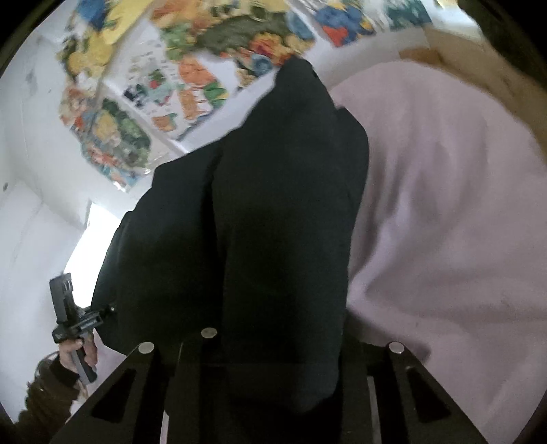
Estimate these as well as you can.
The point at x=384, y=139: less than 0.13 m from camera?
nope

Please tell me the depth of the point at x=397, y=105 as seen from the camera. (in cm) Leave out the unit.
16.7

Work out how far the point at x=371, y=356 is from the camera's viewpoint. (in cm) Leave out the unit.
7.1

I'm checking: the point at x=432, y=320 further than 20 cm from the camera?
nope

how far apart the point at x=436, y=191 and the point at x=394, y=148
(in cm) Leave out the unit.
6.7

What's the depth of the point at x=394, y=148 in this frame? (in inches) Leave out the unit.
6.4

